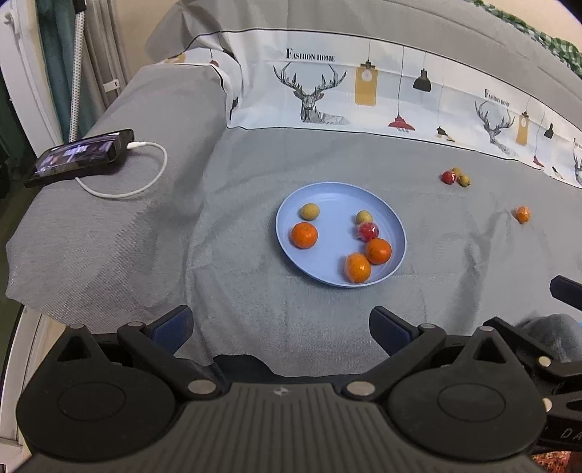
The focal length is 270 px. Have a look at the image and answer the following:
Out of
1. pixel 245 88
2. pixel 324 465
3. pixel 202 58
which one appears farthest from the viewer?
pixel 245 88

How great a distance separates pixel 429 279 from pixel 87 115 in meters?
0.99

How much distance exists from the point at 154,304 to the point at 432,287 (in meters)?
0.37

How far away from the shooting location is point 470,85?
0.56 m

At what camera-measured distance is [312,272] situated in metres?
0.36

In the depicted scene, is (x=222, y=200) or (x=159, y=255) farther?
(x=222, y=200)

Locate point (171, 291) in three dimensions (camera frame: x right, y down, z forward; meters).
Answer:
(-0.127, 0.055, 0.285)

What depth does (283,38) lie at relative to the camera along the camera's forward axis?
1.780ft

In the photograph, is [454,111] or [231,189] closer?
[231,189]

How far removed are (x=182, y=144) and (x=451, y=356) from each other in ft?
1.21

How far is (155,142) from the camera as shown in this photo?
29.8 centimetres

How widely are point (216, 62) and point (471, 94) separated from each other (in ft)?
2.37

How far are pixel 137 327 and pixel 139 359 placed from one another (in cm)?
2.8

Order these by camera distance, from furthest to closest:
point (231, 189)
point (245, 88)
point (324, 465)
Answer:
point (245, 88)
point (231, 189)
point (324, 465)

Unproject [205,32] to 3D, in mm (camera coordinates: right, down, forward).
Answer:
(-205, -553, 530)

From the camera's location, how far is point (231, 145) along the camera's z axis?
1.798 feet

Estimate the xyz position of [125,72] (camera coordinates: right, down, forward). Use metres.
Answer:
(-0.591, -0.639, 0.737)

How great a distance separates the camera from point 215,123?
17.46 inches

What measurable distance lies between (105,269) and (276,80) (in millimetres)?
620

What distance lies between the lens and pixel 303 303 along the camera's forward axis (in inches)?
13.32

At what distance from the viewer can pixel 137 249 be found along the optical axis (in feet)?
0.79

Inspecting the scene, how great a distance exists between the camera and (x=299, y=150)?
0.54m
